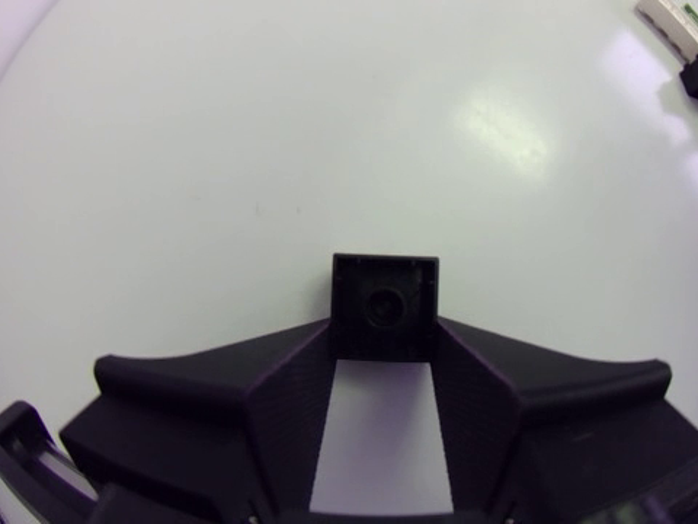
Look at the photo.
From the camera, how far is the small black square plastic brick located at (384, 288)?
I'd say 10.0 cm.
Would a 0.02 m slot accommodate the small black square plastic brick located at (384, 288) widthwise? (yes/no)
no
